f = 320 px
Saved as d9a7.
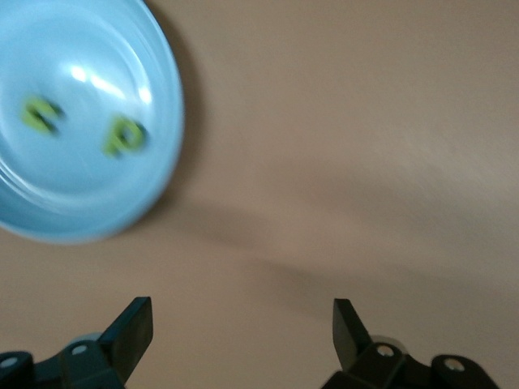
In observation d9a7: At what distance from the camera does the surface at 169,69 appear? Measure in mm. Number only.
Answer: 209
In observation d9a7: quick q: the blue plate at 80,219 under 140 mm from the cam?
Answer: no
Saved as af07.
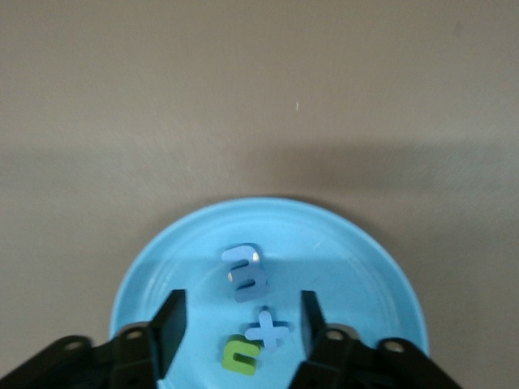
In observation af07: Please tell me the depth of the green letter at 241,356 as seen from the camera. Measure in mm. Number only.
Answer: 218
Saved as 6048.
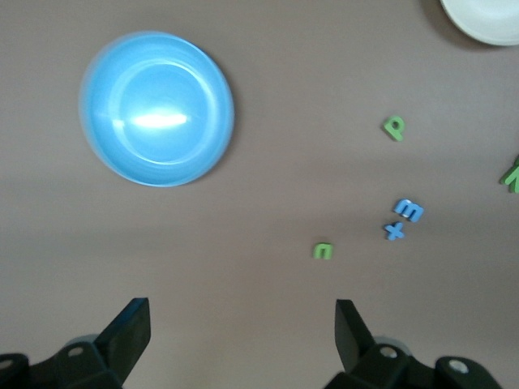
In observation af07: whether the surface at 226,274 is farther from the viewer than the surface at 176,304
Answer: yes
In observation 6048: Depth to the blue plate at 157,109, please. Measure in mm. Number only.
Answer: 436
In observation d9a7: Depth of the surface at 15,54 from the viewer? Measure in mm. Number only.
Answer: 231
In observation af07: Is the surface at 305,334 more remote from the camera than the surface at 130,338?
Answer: yes
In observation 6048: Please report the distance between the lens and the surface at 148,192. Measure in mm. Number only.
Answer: 463
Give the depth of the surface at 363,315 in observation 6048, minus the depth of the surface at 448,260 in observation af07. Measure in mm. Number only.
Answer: 288
